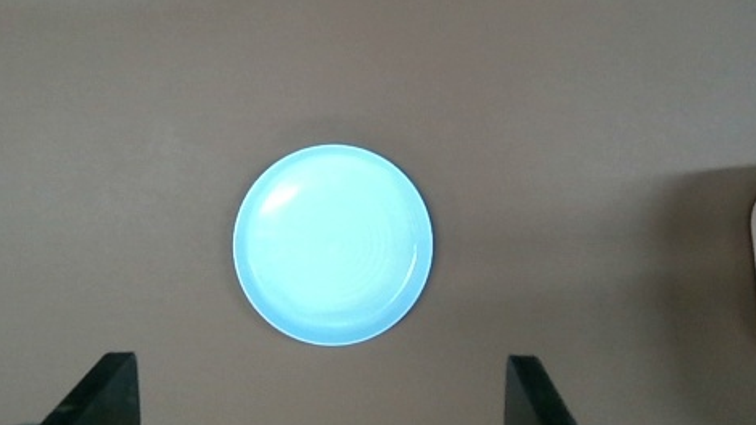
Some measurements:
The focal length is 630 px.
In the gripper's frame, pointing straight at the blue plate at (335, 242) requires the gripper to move down.
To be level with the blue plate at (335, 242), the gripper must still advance 0.43 meters.
